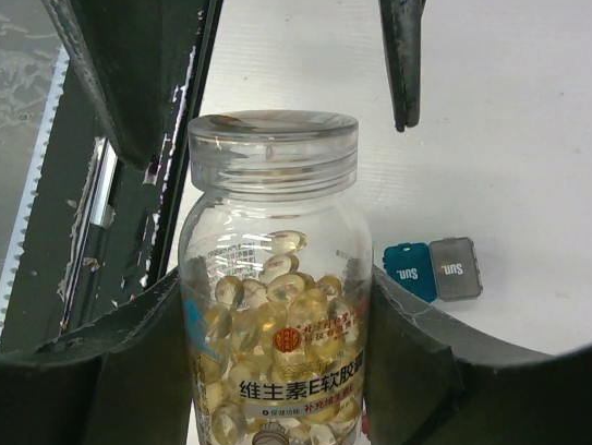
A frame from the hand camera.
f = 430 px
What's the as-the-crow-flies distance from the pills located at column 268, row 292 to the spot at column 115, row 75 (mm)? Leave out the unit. 62
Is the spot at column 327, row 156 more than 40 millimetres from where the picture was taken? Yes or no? yes
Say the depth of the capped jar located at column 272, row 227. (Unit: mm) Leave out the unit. 89
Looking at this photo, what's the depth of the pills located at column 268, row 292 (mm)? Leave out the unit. 91
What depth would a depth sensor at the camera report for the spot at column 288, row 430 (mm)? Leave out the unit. 101
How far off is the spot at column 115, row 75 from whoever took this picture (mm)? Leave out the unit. 99
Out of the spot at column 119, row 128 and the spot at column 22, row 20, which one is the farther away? spot at column 22, row 20
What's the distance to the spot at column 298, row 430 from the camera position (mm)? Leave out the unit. 102
